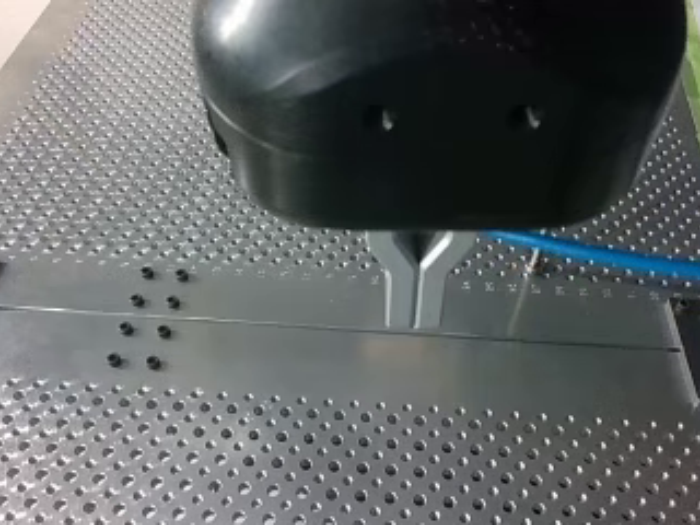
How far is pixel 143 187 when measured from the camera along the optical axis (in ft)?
2.16

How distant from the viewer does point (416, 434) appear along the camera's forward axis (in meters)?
0.48

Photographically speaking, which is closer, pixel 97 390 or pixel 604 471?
pixel 604 471

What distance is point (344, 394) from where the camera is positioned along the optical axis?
0.50m

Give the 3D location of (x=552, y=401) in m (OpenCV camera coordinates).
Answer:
(0.153, 0.105, 0.498)

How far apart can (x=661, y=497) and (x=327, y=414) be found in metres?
0.24

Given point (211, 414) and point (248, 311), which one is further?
point (248, 311)

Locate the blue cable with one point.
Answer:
(648, 261)

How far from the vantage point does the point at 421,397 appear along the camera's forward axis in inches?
19.68

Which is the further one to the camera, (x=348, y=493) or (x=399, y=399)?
(x=399, y=399)

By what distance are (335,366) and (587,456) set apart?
0.20 metres

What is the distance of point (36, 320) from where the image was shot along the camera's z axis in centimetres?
54.8

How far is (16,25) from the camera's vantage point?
86.0cm

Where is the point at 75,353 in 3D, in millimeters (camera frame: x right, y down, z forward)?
(-216, 72, 527)

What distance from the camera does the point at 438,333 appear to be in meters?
0.54

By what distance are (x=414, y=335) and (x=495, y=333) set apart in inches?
2.62

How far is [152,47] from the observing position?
2.702 ft

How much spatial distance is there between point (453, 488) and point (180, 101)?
1.697 feet
